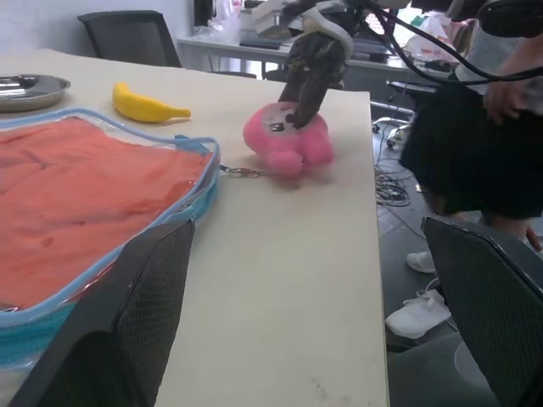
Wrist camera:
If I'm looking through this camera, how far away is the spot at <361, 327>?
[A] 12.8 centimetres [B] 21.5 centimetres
[B] 21.5 centimetres
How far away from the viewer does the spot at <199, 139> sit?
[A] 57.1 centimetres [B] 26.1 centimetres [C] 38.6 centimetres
[C] 38.6 centimetres
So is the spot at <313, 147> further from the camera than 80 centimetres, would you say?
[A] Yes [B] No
[B] No
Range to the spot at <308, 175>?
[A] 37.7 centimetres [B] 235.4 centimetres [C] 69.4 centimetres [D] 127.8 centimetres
[A] 37.7 centimetres
